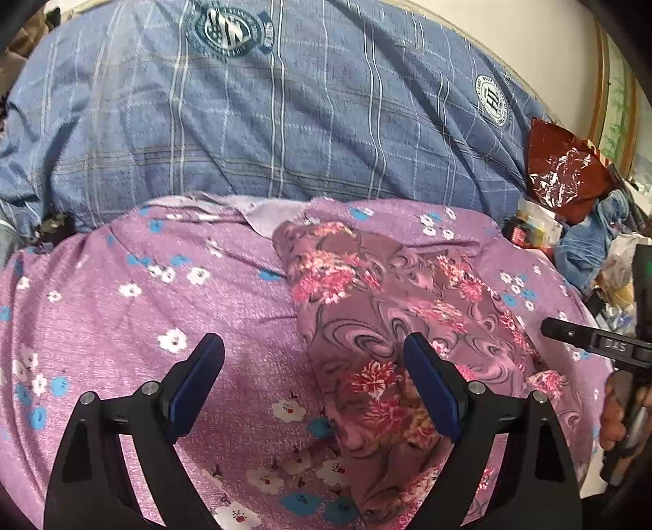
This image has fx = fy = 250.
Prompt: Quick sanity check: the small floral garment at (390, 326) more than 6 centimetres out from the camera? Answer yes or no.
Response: Yes.

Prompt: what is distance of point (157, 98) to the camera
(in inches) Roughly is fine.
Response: 9 inches.

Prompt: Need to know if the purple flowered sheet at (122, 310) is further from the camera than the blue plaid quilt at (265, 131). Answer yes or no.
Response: No.

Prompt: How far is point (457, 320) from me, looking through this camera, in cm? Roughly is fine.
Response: 16 centimetres.

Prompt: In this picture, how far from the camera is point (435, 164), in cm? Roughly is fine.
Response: 36 centimetres.

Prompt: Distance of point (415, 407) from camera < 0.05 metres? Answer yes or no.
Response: No.

